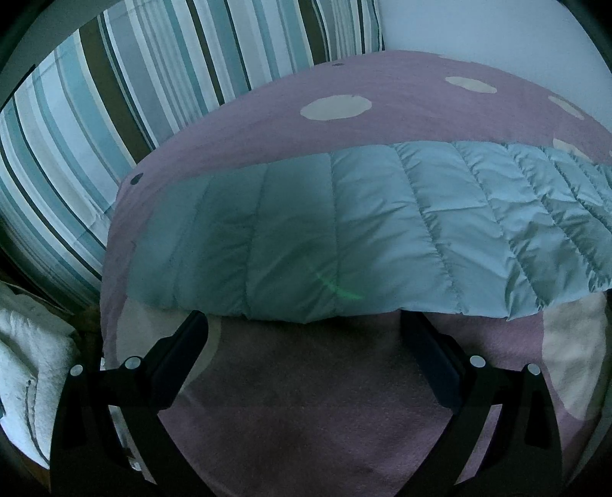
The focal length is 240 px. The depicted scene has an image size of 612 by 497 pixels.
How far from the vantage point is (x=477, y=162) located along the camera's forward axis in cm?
13.5

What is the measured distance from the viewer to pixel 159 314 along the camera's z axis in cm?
13.1

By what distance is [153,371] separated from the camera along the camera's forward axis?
0.201 ft

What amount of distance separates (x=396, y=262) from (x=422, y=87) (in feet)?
1.18

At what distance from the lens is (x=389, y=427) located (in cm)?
7.1

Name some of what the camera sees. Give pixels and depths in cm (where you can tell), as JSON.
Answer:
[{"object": "white towel-like cloth", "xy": [24, 364]}, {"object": "jacket", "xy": [344, 228], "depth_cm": 12.2}]

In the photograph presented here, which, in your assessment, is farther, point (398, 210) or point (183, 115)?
point (183, 115)

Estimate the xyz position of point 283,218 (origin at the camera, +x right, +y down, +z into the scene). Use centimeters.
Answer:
(-1.3, -1.8, 14.0)

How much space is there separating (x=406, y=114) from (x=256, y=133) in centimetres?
18.9

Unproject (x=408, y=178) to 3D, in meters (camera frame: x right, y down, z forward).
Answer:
(0.067, -0.045, 0.136)

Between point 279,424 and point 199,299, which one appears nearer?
point 279,424

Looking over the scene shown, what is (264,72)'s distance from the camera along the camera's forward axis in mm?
499

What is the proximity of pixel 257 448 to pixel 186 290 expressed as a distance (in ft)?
0.32

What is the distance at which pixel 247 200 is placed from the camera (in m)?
0.16

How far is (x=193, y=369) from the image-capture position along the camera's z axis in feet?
0.34

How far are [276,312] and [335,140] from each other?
7.12 inches

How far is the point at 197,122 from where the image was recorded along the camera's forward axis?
17.78 inches

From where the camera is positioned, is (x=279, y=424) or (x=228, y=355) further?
(x=228, y=355)
